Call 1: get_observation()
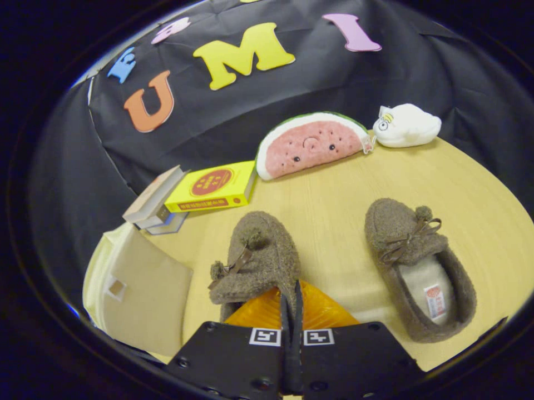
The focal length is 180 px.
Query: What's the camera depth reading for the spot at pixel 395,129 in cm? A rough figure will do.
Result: 34
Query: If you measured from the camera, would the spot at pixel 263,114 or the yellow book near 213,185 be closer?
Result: yellow book near 213,185
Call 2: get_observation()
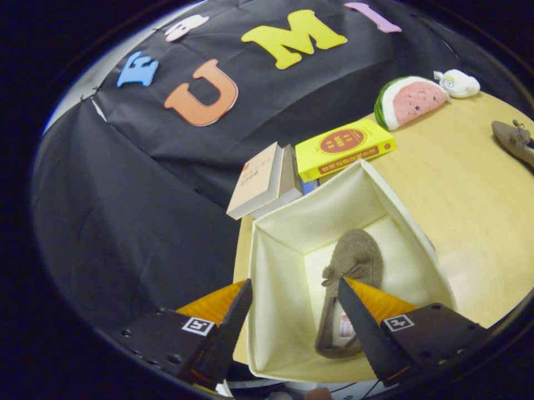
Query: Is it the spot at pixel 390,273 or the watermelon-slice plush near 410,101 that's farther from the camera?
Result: watermelon-slice plush near 410,101
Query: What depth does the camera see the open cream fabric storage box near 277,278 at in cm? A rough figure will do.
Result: 24
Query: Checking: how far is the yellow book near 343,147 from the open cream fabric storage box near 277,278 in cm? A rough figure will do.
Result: 39
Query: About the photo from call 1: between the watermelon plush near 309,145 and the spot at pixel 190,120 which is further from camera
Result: spot at pixel 190,120
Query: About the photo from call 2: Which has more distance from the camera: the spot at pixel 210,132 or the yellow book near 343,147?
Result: spot at pixel 210,132
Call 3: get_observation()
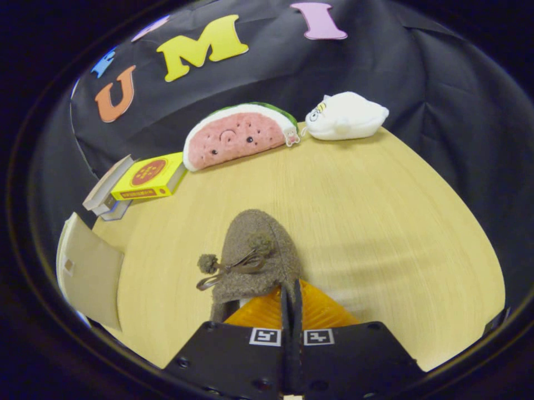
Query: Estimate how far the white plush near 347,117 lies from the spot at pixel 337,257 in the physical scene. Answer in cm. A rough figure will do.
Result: 33
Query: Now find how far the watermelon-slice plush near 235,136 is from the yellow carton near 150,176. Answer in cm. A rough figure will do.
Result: 29
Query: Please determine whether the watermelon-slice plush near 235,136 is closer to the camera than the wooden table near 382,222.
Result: No.
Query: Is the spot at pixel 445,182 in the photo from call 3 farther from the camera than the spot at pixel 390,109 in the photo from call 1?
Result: No.
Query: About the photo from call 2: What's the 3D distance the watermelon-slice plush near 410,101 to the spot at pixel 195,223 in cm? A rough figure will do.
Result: 104
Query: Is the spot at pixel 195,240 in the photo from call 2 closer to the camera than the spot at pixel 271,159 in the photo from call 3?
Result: No.
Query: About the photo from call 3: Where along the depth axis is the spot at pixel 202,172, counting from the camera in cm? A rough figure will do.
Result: 48
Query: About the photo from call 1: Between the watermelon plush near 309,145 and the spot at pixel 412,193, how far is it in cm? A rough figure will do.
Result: 26
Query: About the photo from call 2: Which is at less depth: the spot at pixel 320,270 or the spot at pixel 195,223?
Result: spot at pixel 320,270
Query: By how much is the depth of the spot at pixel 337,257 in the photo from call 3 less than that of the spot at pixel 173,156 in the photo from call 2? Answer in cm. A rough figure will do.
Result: 61
